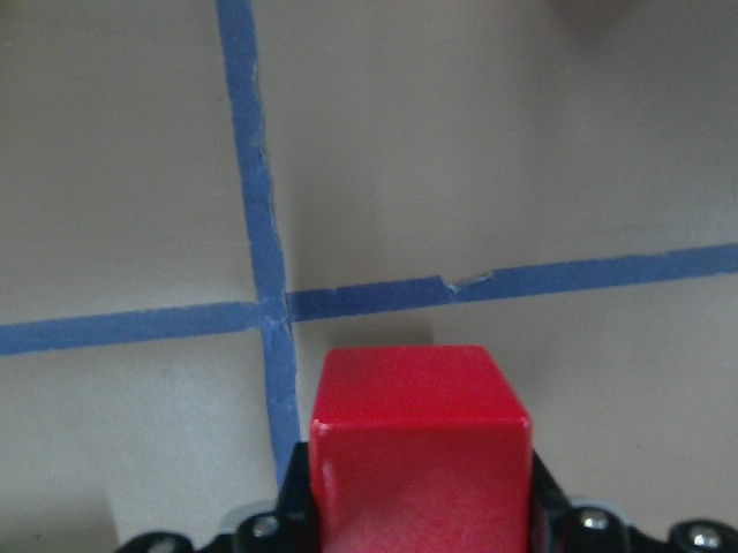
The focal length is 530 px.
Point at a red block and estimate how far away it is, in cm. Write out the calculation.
Location: (421, 454)
Opposite edges: (309, 449), (531, 449)
Span in pixels = 531 − 309 = 222 px
Physical span ≈ 4.9 cm
Distance = focal length × physical span ÷ span in pixels = 530 × 4.9 ÷ 222 = 11.7 cm
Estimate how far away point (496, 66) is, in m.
0.160
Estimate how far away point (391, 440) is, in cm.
11.6
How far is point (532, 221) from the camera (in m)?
0.170
